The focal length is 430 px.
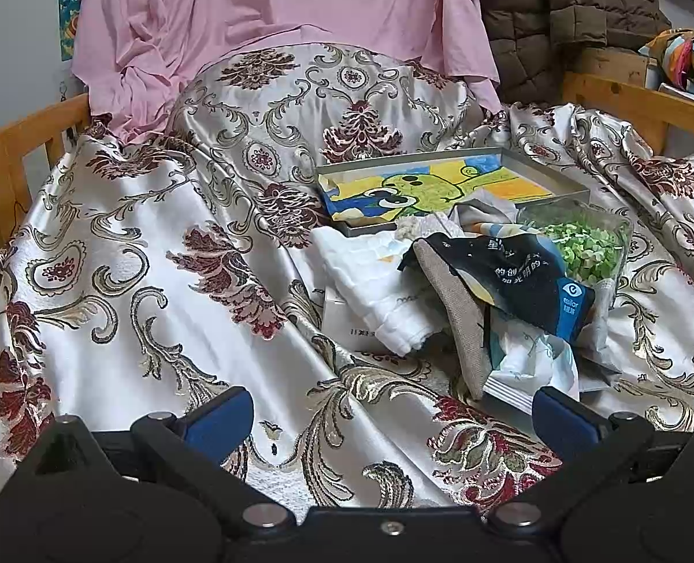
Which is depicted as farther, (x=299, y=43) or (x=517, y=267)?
(x=299, y=43)

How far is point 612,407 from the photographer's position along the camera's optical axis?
0.26 metres

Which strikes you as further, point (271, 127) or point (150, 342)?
point (271, 127)

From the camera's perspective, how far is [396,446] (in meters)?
0.22

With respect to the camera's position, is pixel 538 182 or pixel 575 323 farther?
pixel 538 182

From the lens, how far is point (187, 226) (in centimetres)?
39.3

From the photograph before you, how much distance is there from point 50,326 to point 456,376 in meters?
0.29

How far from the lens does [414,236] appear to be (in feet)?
1.16

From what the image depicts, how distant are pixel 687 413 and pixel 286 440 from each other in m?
0.28

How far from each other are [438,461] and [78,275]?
0.30 meters

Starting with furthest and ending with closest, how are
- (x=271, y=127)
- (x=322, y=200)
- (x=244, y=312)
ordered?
(x=271, y=127) → (x=322, y=200) → (x=244, y=312)

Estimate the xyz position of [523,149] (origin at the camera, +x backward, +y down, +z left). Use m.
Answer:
(-0.732, -0.250, -0.324)

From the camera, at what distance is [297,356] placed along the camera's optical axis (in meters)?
0.28

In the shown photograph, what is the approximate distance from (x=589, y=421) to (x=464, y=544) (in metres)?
0.06

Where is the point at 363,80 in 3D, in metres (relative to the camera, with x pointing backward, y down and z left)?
(-0.783, -0.394, -0.024)

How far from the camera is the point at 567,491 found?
6.0cm

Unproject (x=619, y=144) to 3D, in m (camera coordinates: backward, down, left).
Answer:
(-0.635, -0.251, -0.482)

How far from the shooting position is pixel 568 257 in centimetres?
38.7

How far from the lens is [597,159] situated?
62.4cm

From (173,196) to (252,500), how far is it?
42.7 centimetres

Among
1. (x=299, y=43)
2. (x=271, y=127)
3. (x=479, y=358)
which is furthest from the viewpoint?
(x=299, y=43)

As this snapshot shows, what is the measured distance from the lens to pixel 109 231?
352 mm

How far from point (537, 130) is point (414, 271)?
0.63 meters
